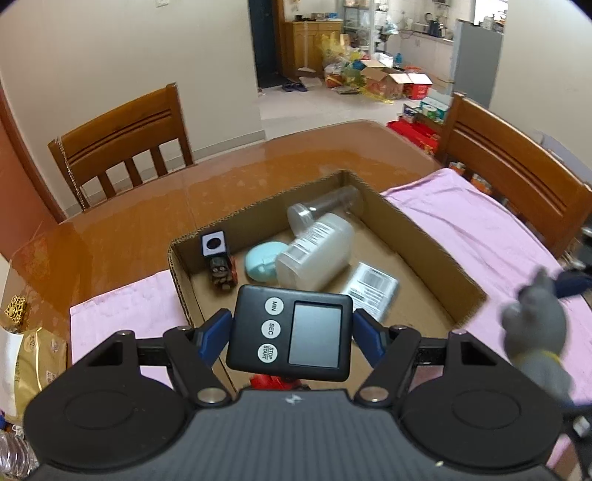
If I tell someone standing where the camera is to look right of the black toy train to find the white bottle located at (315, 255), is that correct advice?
Yes.
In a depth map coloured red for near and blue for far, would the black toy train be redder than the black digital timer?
No.
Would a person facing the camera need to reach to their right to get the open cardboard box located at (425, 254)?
No.
